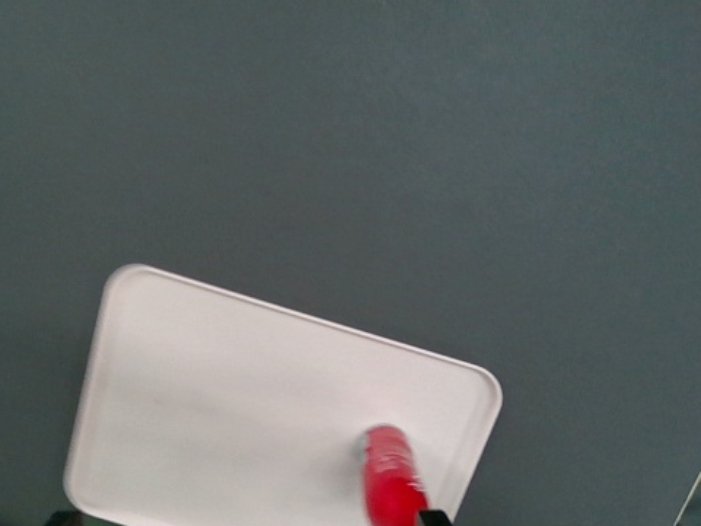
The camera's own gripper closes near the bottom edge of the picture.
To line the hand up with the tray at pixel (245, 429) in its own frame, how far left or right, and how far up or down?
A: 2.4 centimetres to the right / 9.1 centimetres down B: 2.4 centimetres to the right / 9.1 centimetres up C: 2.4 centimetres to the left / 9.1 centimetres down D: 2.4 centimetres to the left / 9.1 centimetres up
C
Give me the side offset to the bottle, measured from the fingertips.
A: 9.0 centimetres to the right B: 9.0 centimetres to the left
A
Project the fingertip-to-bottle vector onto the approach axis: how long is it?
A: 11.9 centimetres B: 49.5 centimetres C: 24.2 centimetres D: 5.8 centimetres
C
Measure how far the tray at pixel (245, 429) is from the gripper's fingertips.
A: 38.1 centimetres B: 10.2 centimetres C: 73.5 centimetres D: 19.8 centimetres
A
